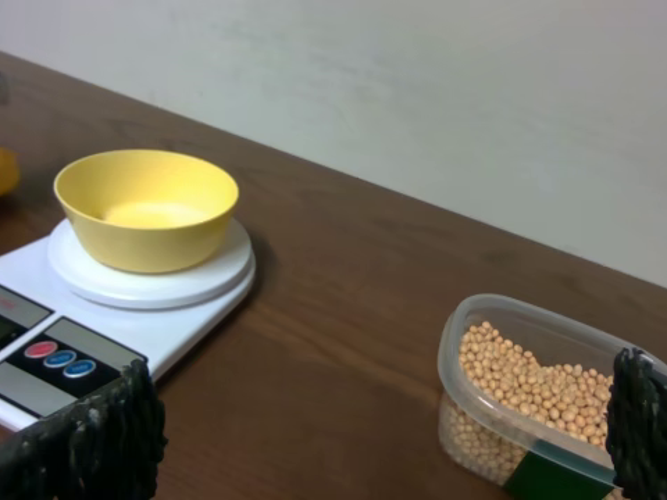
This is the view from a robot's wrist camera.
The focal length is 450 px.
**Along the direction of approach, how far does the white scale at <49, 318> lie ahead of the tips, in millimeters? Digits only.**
163

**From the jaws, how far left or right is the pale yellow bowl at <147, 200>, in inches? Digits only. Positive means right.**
-7

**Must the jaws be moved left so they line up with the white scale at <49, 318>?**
Yes

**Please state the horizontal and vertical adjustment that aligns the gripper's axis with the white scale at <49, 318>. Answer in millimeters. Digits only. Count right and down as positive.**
-206, 86

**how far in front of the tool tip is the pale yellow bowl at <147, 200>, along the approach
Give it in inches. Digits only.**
10

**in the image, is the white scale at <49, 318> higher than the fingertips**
Yes

